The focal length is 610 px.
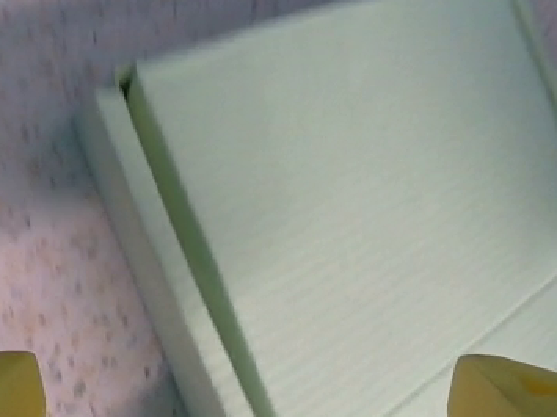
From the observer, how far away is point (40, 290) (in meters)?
0.156

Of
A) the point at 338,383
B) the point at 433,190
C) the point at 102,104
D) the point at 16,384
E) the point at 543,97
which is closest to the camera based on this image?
the point at 16,384

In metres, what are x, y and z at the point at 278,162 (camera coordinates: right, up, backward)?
(0.000, 0.011, -0.149)

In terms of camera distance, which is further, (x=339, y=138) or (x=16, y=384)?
(x=339, y=138)

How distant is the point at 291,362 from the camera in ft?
0.480

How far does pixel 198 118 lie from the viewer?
0.455ft

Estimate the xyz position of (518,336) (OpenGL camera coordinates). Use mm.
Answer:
(71, -38, -189)

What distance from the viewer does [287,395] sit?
0.145 metres

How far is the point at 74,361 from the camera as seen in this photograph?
15.9cm

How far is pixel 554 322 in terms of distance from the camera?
19.9 centimetres

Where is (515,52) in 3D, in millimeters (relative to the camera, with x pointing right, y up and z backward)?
(79, 52, -204)

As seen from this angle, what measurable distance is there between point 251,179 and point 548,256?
11.0 cm

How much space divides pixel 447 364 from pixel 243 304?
66 mm

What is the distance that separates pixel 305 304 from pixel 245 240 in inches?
0.87

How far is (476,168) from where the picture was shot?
18.7 centimetres

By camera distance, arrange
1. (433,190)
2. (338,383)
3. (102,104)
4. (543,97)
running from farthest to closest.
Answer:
(543,97), (433,190), (338,383), (102,104)

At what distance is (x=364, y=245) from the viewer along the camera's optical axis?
0.161 meters

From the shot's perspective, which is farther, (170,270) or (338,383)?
(338,383)

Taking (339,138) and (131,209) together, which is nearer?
(131,209)

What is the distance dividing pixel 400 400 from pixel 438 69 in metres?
0.094

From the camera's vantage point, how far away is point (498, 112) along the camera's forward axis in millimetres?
195

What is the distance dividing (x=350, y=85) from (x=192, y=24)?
0.056 meters

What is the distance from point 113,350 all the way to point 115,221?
35 mm
